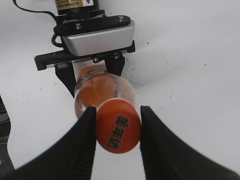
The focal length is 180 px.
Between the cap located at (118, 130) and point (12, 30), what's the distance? 29.3 cm.
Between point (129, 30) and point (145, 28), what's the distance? 17.0 cm.
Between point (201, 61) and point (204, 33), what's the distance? 5.5 cm.
